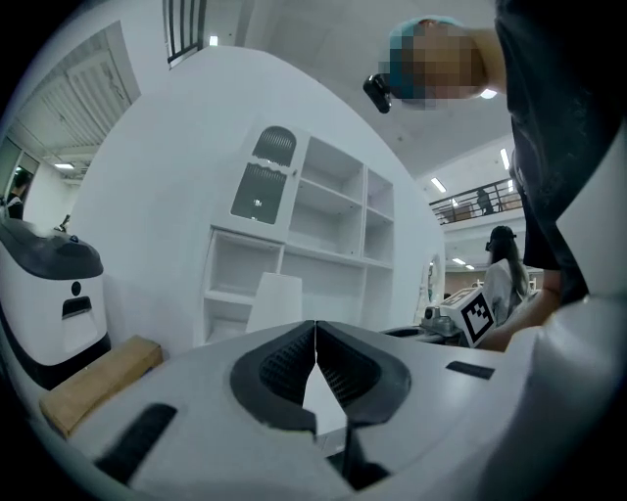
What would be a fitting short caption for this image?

Gripper's view of a white shelving unit

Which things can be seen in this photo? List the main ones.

Gripper jaws, white shelving unit, people, brown box, black-and-white marker, white-and-black machine

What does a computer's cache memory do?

It keeps frequently used data close to the processor so it can be reached faster.

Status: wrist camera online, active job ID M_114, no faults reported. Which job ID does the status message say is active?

The active job ID is M_114.

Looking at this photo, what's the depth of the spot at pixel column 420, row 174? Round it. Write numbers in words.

four hundred five centimetres

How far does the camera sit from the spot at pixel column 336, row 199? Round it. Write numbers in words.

seventy-eight centimetres

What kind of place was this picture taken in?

A large indoor space with white walls

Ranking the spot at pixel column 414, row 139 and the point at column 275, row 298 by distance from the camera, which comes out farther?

the spot at pixel column 414, row 139

